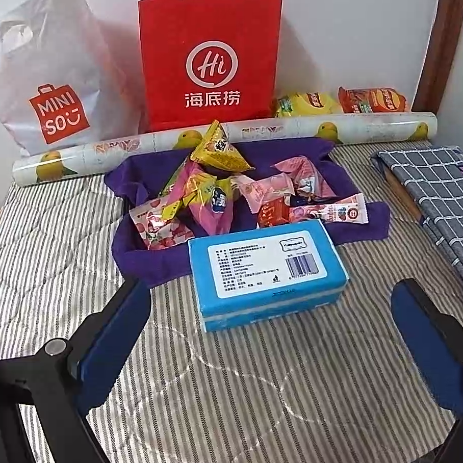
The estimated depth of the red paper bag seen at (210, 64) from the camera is 47.4 cm.
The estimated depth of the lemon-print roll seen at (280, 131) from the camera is 54.0 cm.
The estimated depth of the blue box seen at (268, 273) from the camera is 31.0 cm.
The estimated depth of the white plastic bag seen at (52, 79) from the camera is 36.8 cm.
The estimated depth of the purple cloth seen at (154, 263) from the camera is 33.5 cm.
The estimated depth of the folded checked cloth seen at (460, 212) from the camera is 45.8 cm.
